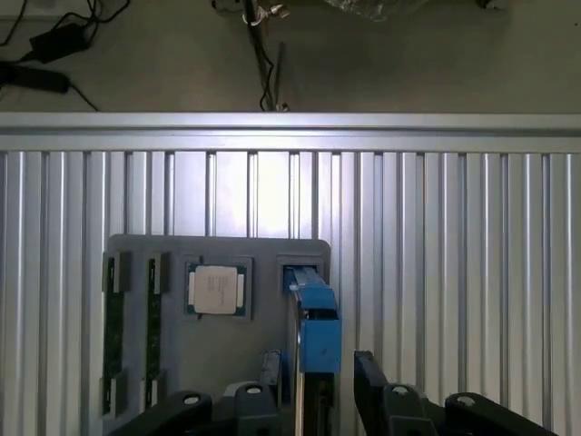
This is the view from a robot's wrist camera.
The blue-framed hard drive seen at column 319, row 339 is how far from the camera?
17.3 cm
At what distance from the camera does the spot at column 279, row 284 appear?
32.3 cm
does the spot at column 526, row 17 exceed 80 cm in distance from the camera
Return a boolean.
True
Find the distance between the spot at column 283, row 337 and the blue-framed hard drive seen at column 319, row 339.
16.1 cm
